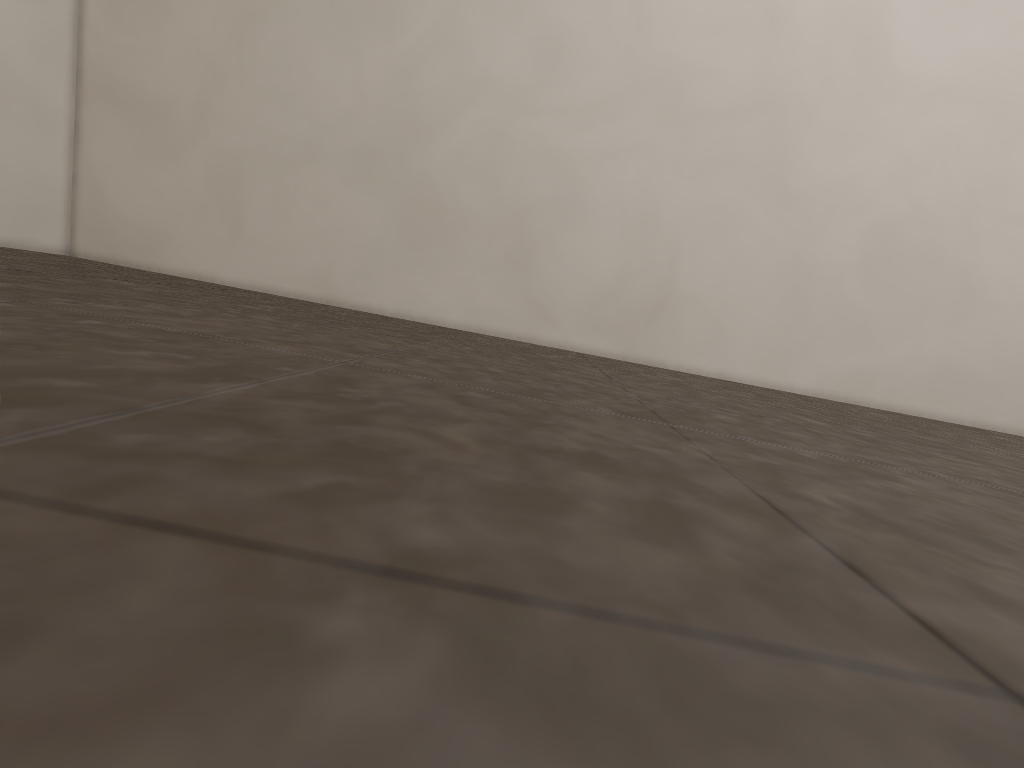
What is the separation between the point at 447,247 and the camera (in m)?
1.702

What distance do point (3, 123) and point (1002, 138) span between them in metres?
3.342

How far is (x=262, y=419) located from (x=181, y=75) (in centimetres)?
206.6

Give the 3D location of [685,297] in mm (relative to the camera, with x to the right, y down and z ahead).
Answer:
(642, -320, 1688)

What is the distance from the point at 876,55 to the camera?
60.88 inches

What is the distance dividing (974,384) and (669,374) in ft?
4.039

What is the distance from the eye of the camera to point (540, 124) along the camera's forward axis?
1626mm

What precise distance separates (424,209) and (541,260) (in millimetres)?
472

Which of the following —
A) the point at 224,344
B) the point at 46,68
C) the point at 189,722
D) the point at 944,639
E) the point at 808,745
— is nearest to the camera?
the point at 189,722

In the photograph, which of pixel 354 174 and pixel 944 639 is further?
pixel 354 174

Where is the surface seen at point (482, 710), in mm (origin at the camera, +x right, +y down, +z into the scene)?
(-7, 79, 110)

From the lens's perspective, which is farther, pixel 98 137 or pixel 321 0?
pixel 98 137

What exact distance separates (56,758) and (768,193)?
6.499 feet

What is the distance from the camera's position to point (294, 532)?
0.562 ft

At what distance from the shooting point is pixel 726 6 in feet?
5.073

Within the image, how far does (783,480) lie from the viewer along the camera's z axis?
38.5 centimetres

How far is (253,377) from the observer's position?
1.301 feet

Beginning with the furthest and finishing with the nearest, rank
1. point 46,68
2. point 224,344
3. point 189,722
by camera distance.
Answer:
point 46,68 > point 224,344 > point 189,722

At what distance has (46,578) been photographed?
0.414 ft

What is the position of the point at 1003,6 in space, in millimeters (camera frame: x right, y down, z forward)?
(1625, -1248, 1509)

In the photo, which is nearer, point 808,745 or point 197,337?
point 808,745

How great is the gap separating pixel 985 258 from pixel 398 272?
211.4 cm

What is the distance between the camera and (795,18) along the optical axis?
1542mm
